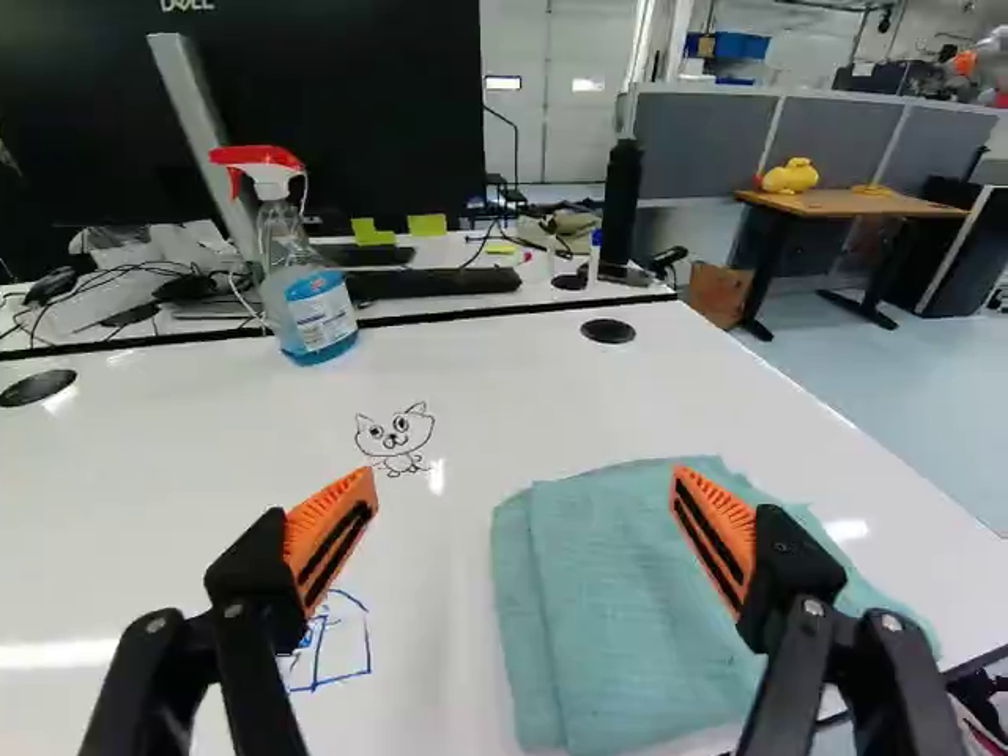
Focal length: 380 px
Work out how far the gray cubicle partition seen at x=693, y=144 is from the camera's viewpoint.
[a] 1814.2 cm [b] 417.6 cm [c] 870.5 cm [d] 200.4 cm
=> d
